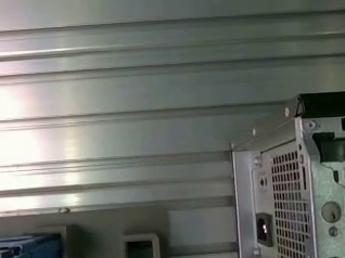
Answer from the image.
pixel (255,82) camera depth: 38.8 cm
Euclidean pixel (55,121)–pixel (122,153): 6.6 cm
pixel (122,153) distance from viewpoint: 37.2 cm
